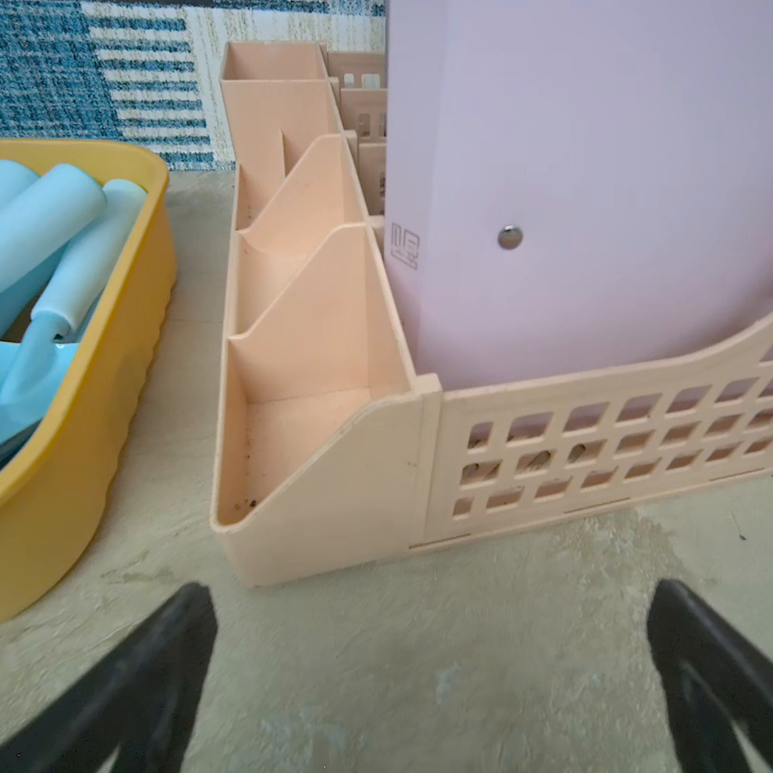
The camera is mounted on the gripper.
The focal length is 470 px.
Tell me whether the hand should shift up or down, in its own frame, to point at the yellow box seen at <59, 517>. Move the gripper down.
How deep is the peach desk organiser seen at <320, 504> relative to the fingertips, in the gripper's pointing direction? Close to 50 millimeters.
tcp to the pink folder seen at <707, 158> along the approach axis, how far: 92 millimeters forward.
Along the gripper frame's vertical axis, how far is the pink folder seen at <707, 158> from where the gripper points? Move 74 millimeters up.
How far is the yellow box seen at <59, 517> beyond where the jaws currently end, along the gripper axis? Roughly 54 millimeters ahead of the tips.
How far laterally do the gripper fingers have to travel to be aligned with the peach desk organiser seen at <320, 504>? That's 36 millimeters left.
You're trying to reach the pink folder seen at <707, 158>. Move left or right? Right, as far as I can tell.
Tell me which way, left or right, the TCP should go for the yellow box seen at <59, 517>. I'd say left.
